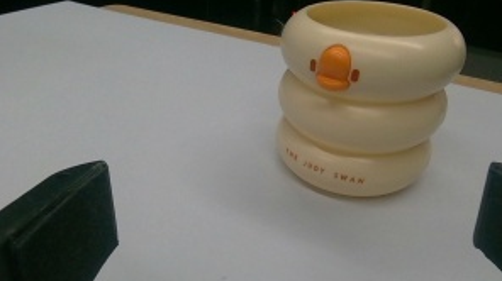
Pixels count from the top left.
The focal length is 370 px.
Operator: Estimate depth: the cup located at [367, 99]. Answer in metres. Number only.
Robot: 0.187
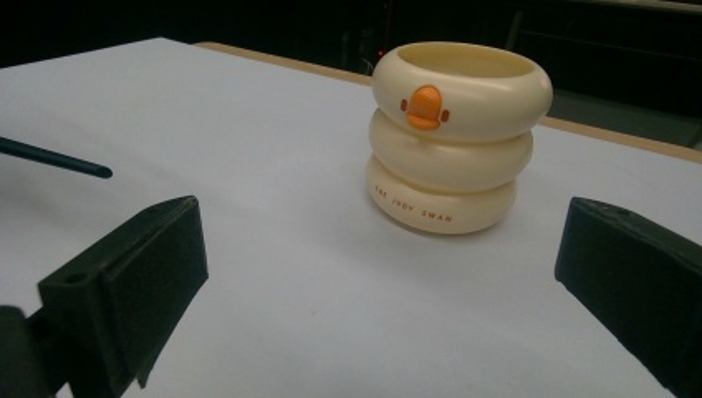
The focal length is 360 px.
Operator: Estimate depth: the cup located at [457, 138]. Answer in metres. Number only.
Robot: 0.187
